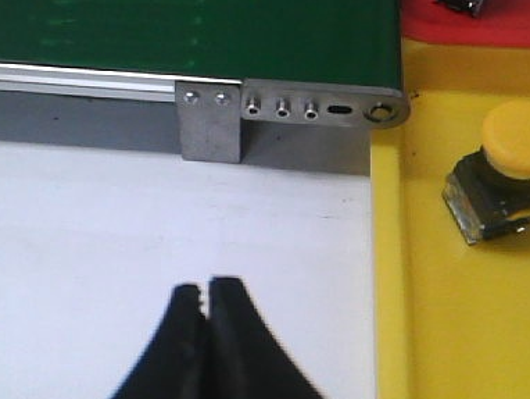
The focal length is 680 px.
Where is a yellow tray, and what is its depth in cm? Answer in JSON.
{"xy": [515, 337], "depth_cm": 32.4}
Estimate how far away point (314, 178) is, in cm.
38.0
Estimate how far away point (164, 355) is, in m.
0.09
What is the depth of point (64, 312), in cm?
34.2
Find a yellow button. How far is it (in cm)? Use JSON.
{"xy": [527, 139], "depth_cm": 29.6}
